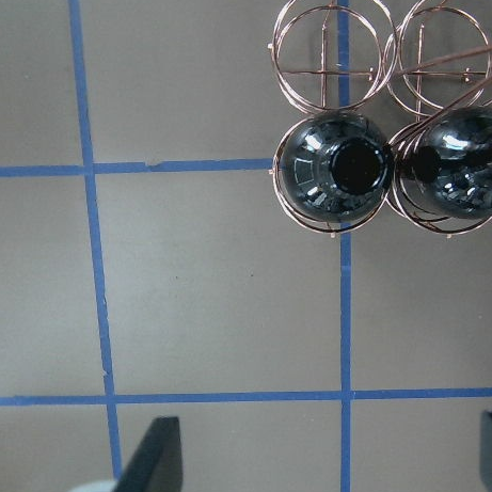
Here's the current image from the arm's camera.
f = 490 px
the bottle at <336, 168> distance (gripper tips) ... 0.107 m
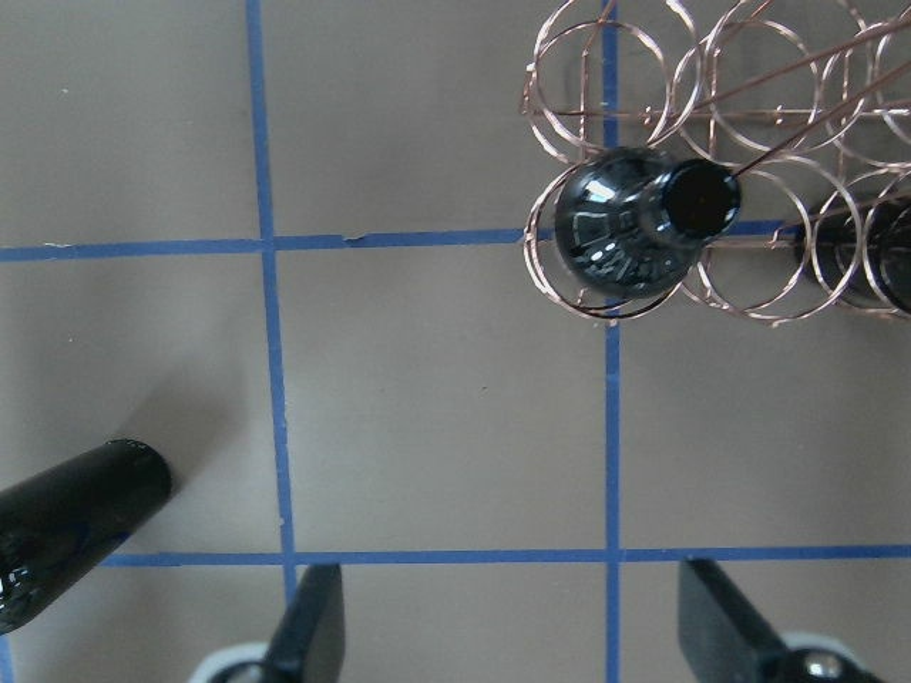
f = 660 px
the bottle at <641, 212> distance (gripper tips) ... 0.134 m
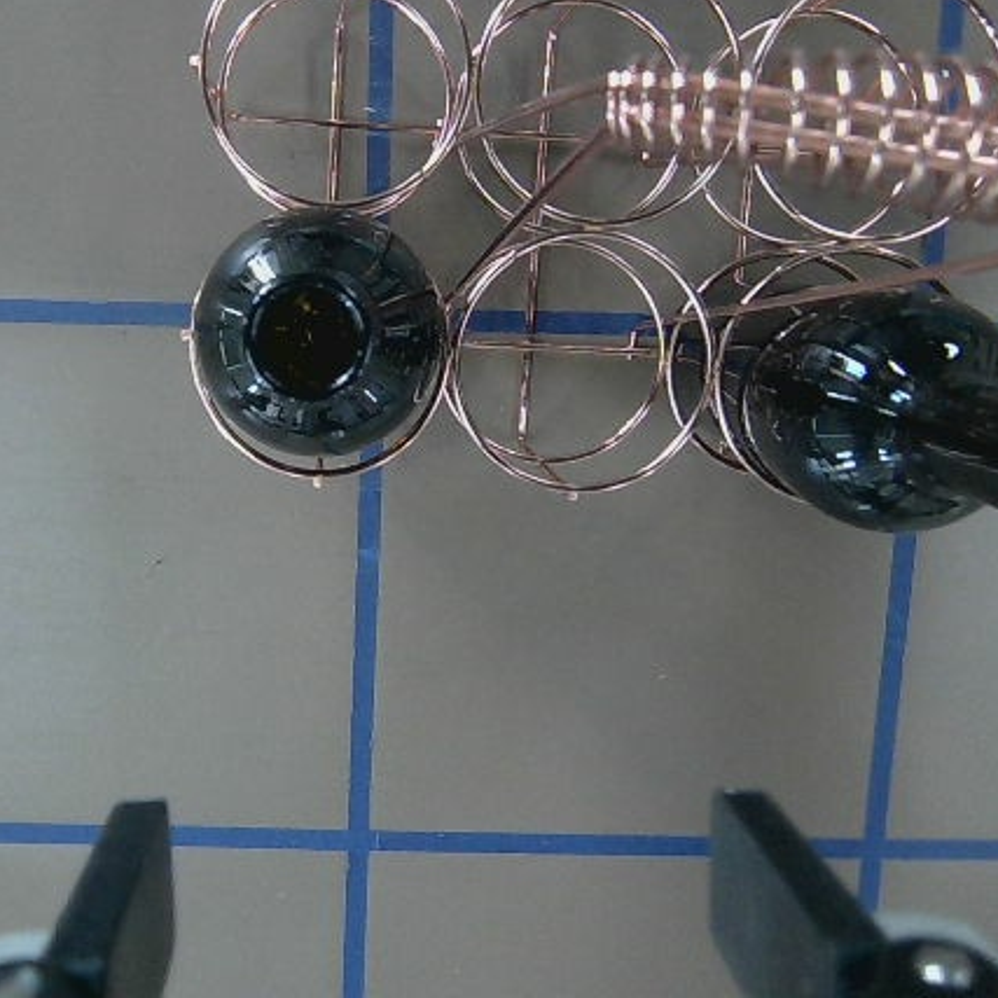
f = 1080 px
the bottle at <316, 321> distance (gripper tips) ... 0.098 m
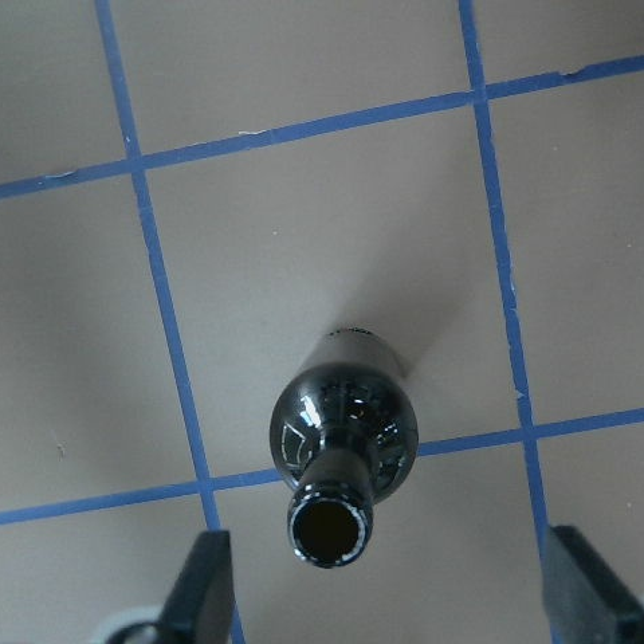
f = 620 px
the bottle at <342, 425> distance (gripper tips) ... 0.116 m
